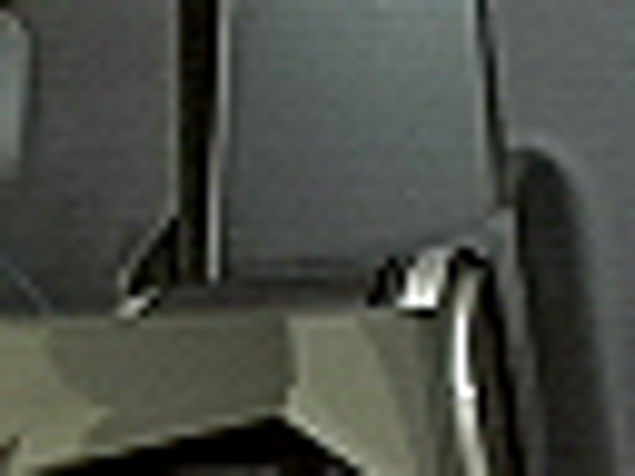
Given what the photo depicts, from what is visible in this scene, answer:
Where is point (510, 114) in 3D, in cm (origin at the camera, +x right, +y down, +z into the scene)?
(9.2, -5.9, 42.2)

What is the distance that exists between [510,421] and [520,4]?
0.203 m

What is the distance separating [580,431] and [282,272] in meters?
0.194

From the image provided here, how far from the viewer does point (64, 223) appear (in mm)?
557

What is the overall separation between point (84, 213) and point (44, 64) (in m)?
0.112

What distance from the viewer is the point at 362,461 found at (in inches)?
11.48

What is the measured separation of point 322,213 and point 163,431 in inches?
11.40

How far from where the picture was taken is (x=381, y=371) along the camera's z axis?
0.306 meters

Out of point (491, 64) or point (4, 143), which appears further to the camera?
point (4, 143)

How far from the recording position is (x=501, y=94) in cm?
42.7

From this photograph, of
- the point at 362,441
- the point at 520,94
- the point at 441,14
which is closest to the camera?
the point at 362,441

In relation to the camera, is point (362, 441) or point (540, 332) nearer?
point (362, 441)

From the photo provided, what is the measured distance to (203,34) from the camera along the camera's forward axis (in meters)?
0.554

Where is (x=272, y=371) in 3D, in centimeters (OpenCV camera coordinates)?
(-1.3, 3.8, 26.0)

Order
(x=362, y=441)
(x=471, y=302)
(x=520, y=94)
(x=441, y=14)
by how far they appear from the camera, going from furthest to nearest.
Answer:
1. (x=441, y=14)
2. (x=520, y=94)
3. (x=471, y=302)
4. (x=362, y=441)

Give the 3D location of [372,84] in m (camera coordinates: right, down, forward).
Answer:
(0.031, -0.088, 0.509)

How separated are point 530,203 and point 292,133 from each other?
0.171m

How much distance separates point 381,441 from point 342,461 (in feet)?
0.052

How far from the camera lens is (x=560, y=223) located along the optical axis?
1.303 ft

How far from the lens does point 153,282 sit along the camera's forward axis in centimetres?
51.8

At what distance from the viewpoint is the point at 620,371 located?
37.3cm

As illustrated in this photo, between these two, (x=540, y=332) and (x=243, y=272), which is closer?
(x=540, y=332)

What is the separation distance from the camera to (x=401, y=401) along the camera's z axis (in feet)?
1.021
